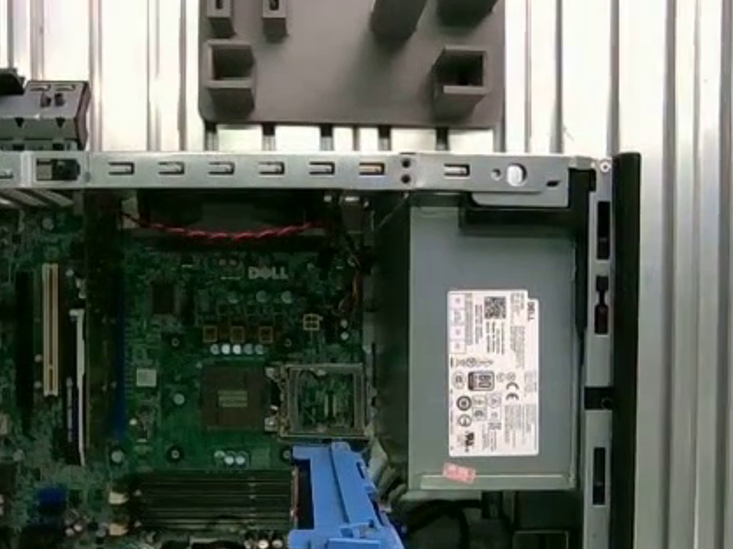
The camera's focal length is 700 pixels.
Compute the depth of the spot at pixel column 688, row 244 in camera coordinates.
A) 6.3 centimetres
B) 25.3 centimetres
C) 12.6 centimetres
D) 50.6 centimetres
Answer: D
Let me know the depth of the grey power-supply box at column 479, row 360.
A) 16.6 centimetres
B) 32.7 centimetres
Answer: B
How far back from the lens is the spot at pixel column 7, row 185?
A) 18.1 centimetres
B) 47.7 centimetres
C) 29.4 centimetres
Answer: C
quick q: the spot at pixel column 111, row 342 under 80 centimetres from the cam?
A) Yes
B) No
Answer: A
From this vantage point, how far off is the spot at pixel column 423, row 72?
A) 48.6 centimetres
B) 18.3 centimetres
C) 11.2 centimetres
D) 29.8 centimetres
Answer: A
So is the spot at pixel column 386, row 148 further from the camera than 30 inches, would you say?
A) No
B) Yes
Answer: A
